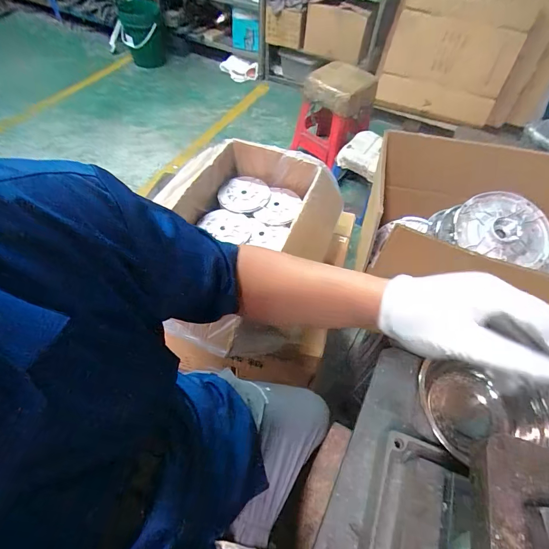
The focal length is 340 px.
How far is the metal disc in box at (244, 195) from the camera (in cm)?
93.5
